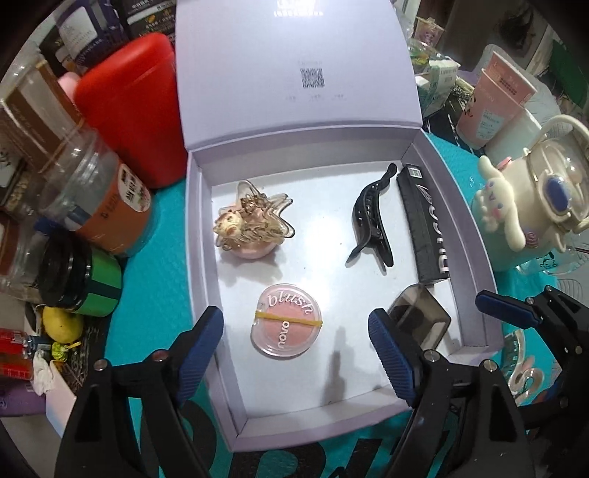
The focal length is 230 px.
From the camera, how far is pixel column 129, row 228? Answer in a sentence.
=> The picture puts pixel column 129, row 228 at a depth of 6.5 inches.
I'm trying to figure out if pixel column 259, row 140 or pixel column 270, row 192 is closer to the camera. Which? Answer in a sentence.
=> Looking at pixel column 259, row 140 and pixel column 270, row 192, what sits nearer the lens is pixel column 259, row 140.
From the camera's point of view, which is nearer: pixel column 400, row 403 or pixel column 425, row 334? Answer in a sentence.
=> Depth-wise, of pixel column 400, row 403 and pixel column 425, row 334, the nearer is pixel column 400, row 403.
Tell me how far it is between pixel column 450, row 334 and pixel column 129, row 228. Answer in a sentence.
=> The real-world distance between pixel column 450, row 334 and pixel column 129, row 228 is approximately 12.5 inches.
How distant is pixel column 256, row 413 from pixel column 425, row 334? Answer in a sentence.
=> A string stretched from pixel column 425, row 334 to pixel column 256, row 413 would measure 5.8 inches.
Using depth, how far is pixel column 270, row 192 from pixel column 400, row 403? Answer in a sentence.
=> The straight-line distance between pixel column 270, row 192 and pixel column 400, row 403 is 8.2 inches.
